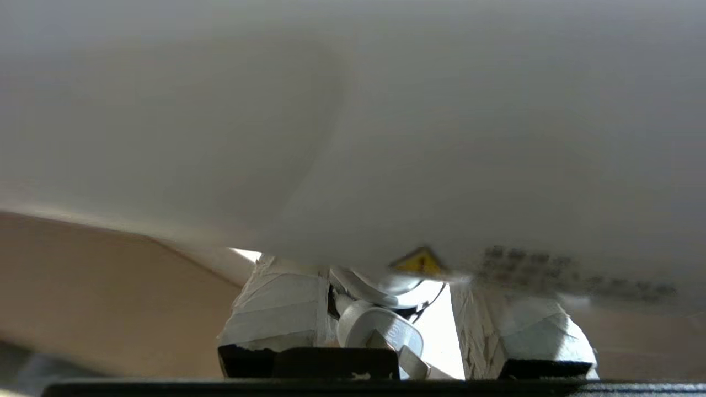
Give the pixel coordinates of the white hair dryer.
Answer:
(353, 138)

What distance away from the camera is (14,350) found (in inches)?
13.29

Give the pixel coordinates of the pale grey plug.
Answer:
[381, 331]

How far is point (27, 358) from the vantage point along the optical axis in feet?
1.144
